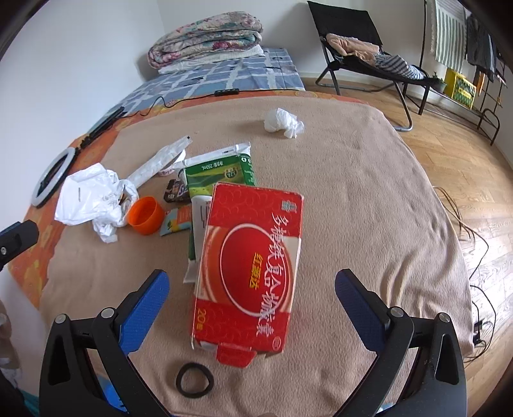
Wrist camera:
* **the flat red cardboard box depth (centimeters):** 14.3
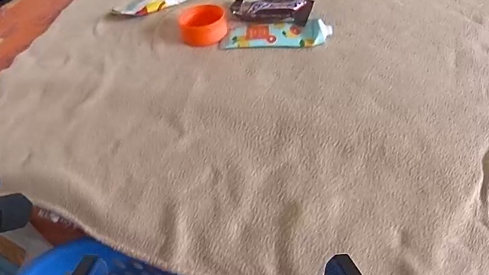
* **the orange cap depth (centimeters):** 33.7
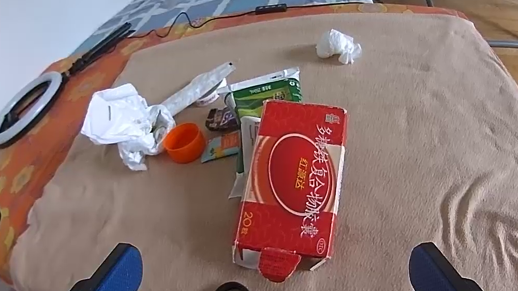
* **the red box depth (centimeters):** 25.4
